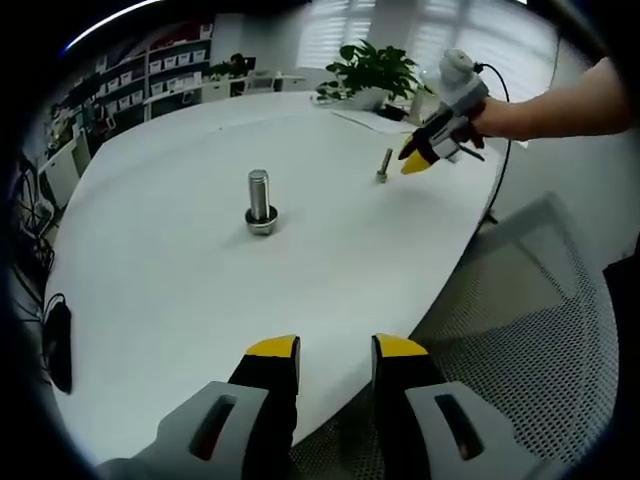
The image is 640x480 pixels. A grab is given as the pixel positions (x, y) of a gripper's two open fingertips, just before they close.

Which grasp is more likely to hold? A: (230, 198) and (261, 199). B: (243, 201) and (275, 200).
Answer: B

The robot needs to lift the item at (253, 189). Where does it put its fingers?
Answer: [[238, 209], [280, 193]]

